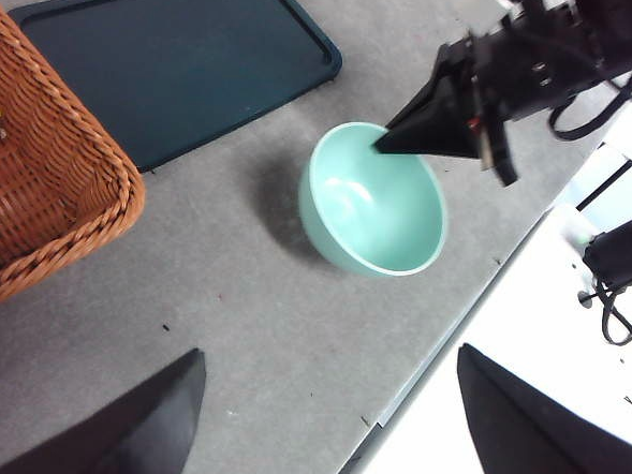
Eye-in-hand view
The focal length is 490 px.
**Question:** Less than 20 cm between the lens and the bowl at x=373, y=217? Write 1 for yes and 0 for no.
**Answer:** 0

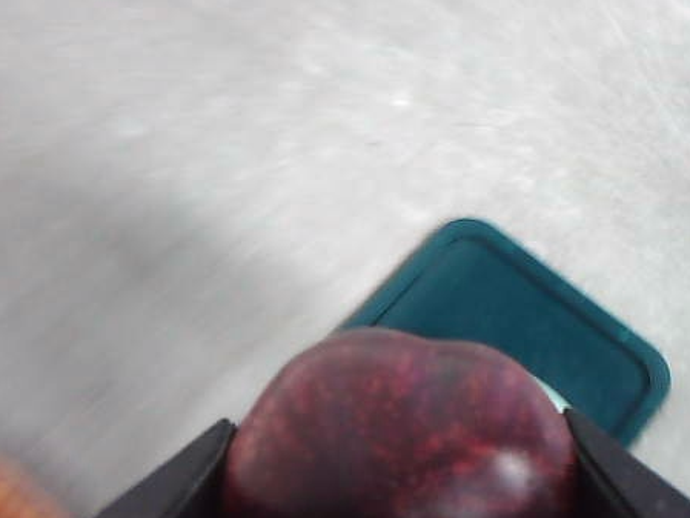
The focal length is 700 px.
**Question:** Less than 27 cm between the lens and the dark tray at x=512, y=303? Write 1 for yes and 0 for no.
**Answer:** 0

